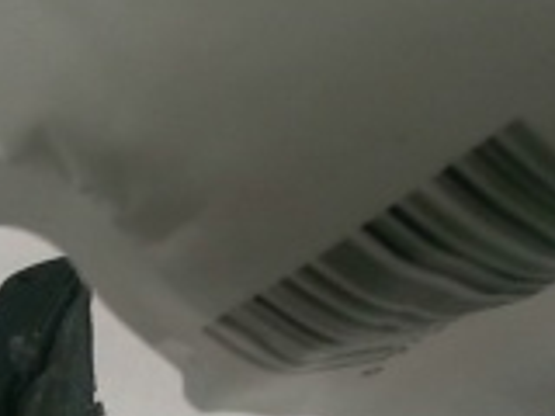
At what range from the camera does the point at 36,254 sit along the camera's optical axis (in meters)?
0.194

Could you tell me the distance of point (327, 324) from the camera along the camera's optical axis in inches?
2.79

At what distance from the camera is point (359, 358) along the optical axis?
0.076m

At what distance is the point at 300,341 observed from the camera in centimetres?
7.2

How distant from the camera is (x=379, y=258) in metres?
0.066

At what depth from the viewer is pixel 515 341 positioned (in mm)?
74

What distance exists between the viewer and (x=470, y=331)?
0.074 metres

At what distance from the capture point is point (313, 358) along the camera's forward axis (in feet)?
0.246

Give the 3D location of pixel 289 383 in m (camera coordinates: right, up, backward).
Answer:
(0.001, -0.019, -0.079)

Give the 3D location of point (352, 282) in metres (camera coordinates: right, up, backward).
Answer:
(0.007, -0.007, -0.068)

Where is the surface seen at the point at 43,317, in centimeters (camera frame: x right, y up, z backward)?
(-2.6, -1.2, -8.0)

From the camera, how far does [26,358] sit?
73 millimetres
